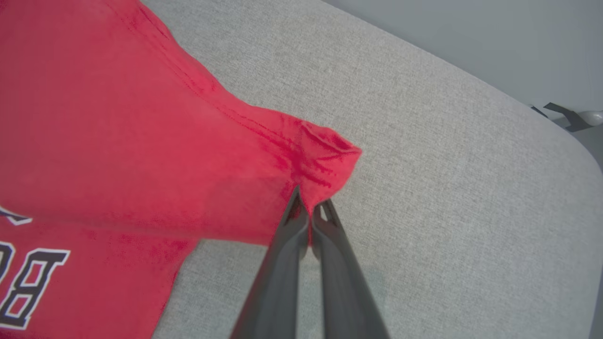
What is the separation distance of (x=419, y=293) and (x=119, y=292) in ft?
0.714

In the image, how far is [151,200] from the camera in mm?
158

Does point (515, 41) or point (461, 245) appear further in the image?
point (515, 41)

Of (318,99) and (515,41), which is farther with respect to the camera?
(515,41)

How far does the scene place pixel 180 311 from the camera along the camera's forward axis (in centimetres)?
15.7

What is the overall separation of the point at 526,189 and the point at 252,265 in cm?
26.1

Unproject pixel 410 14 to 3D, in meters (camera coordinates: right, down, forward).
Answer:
(0.190, -0.267, 0.391)

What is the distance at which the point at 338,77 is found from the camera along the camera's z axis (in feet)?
0.665

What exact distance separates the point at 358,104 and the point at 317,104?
0.122ft

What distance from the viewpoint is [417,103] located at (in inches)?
8.31

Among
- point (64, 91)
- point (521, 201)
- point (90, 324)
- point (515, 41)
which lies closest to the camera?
point (90, 324)

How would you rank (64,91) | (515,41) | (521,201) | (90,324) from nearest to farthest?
(90,324)
(64,91)
(521,201)
(515,41)

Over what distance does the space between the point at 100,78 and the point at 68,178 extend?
7.6 centimetres

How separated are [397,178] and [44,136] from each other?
0.268m

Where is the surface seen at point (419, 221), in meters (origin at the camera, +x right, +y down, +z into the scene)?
(0.097, 0.043, 0.189)

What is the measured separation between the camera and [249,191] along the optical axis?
17.0 centimetres

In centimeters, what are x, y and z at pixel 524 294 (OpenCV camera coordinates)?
(20.1, 11.3, 19.8)

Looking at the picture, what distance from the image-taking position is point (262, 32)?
0.655 feet

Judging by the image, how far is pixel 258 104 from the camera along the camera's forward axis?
184 mm

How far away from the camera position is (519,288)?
0.648 feet

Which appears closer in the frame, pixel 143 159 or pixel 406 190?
pixel 143 159

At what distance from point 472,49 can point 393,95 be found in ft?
1.074

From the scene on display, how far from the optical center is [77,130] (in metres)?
0.159
